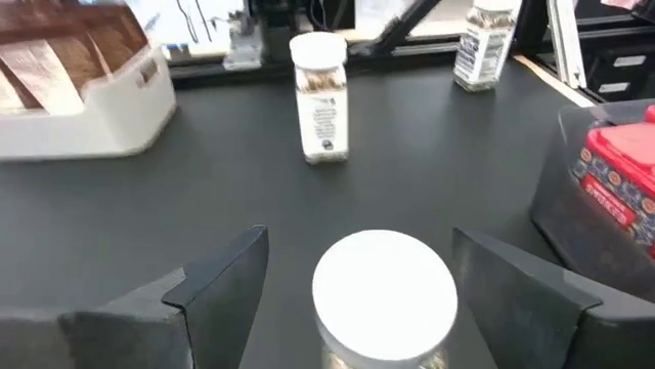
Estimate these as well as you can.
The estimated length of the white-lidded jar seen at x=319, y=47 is 111 millimetres.
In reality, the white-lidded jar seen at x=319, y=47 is 42 millimetres wide.
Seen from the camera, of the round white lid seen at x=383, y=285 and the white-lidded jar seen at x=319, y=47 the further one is the white-lidded jar.
